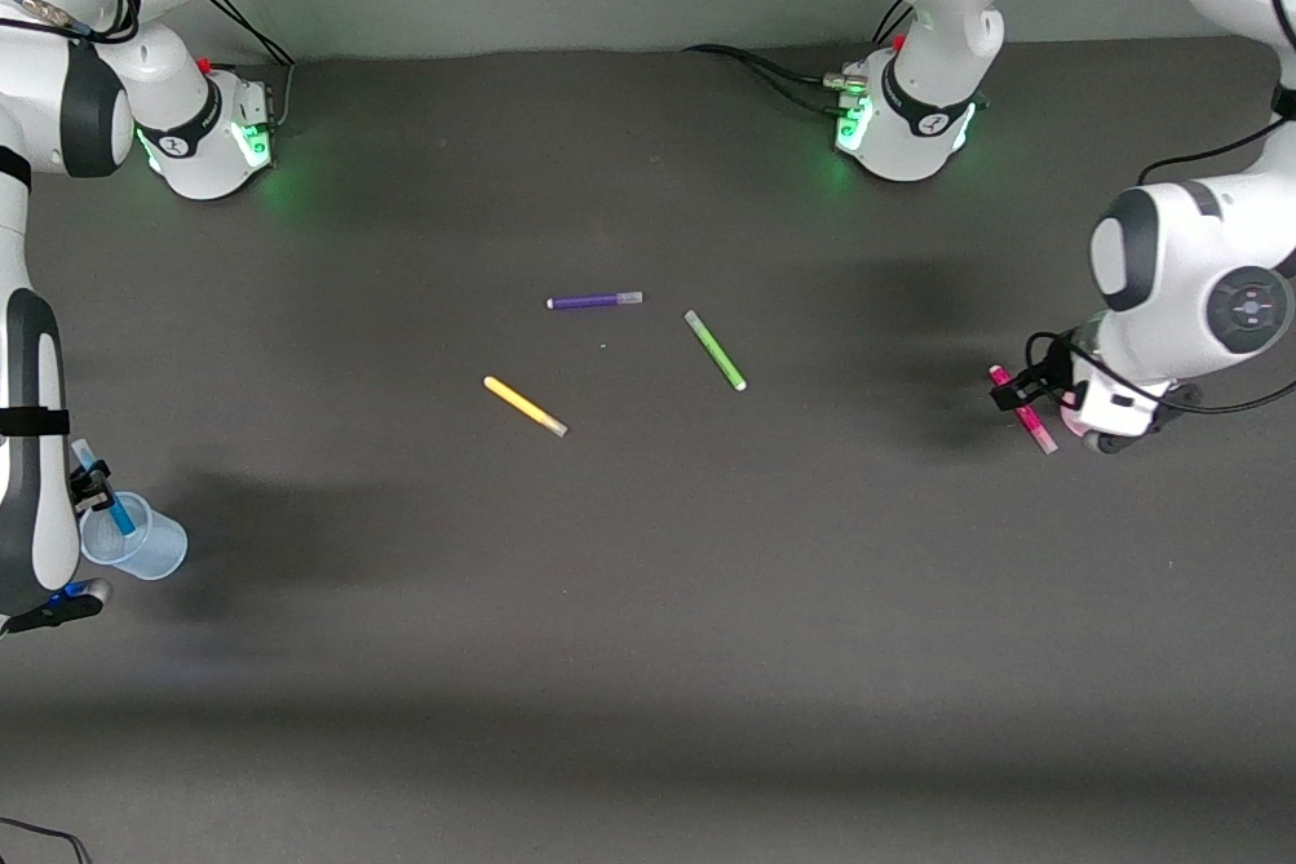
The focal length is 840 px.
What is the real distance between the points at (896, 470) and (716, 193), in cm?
47.2
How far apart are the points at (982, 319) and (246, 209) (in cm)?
106.3
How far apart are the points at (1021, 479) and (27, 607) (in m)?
1.089
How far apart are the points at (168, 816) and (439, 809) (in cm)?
31.3
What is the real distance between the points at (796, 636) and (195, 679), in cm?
72.4
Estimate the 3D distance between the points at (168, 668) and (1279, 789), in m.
1.269
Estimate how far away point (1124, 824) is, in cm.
92.3
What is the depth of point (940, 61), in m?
1.036
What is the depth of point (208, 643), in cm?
103.8
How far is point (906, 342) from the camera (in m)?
1.138
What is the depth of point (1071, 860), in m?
0.914
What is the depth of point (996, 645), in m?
0.993
